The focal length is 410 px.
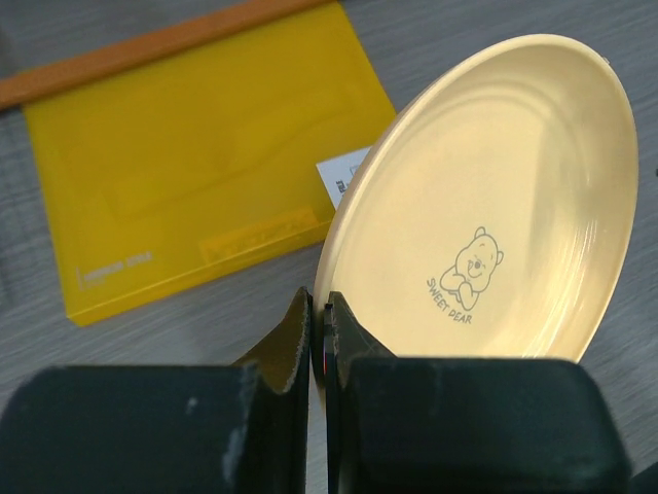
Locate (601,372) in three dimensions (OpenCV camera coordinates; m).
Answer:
(0.237, 0.107, 0.348)

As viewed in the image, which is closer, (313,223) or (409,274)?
(409,274)

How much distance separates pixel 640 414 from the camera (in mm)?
343

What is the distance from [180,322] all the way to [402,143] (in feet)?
0.821

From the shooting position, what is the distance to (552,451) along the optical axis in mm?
30

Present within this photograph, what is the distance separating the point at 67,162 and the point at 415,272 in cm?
31.6

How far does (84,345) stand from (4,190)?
0.149 meters

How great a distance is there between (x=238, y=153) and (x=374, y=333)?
23.5 cm

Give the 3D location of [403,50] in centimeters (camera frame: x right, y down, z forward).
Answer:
(7.4, -20.0, 40.4)

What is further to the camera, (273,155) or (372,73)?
(372,73)

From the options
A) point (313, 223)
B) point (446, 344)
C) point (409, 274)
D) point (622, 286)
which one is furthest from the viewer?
point (622, 286)

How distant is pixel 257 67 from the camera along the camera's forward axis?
37.5 centimetres

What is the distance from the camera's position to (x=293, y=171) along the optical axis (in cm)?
34.6

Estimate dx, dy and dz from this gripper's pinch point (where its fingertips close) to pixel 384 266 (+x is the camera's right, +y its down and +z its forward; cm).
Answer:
(2.5, -1.1, 1.3)

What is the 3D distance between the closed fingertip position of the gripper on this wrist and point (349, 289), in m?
0.012

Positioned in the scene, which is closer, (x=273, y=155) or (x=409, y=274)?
(x=409, y=274)

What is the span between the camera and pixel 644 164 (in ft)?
1.316

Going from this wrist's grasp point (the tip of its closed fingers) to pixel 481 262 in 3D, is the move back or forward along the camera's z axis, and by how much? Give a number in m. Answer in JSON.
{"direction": "forward", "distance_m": 0.044}

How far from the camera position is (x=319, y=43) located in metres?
0.390

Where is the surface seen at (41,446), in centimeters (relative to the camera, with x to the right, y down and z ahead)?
(-2.1, 1.5, 3.0)

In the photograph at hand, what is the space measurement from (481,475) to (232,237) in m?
0.310

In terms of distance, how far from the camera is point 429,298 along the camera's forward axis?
0.600ft

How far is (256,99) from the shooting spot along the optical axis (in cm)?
36.6

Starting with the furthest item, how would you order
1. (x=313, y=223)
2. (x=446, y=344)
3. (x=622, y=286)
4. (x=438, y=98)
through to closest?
(x=622, y=286)
(x=313, y=223)
(x=446, y=344)
(x=438, y=98)

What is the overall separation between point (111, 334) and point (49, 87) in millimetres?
215

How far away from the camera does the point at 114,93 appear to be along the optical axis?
1.168ft

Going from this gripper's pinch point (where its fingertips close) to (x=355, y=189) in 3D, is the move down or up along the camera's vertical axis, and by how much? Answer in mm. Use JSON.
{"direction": "up", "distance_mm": 37}
